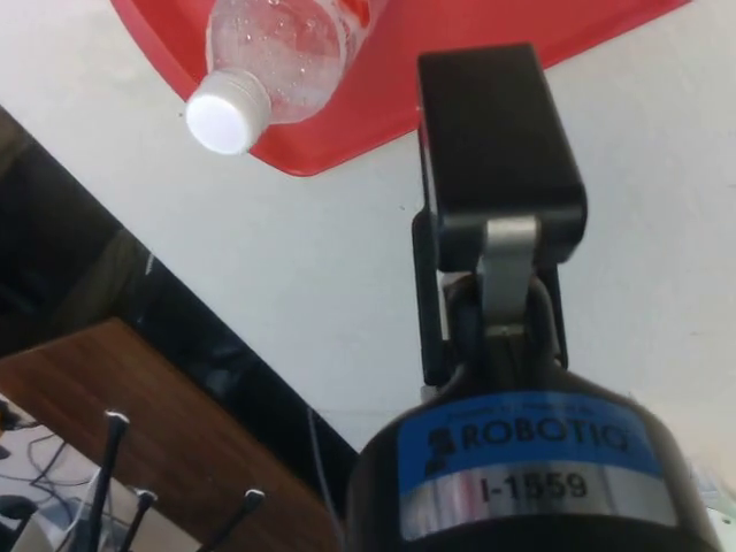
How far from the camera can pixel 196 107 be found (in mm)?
297

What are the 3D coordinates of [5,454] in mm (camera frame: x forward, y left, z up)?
(1379, 714, -326)

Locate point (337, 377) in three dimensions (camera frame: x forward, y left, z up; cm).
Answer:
(81.9, 3.8, -10.5)

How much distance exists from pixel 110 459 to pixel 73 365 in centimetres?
16.9

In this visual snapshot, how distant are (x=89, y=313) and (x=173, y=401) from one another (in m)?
0.569

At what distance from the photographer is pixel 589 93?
489 mm

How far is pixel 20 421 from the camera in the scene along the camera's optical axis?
125.0 centimetres

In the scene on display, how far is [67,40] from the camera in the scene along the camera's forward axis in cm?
57.2

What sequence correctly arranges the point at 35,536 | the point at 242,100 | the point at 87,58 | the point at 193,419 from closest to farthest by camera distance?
the point at 242,100 < the point at 87,58 < the point at 193,419 < the point at 35,536

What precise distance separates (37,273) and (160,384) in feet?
3.967

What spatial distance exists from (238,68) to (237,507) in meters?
1.061

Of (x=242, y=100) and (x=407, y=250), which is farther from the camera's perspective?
(x=407, y=250)

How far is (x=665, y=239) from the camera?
22.11 inches

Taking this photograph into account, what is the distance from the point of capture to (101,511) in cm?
105.8

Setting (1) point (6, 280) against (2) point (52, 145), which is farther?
(1) point (6, 280)

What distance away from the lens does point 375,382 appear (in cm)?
80.6

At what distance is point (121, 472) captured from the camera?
1258 millimetres

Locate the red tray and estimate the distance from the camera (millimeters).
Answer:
(460,29), 476 millimeters
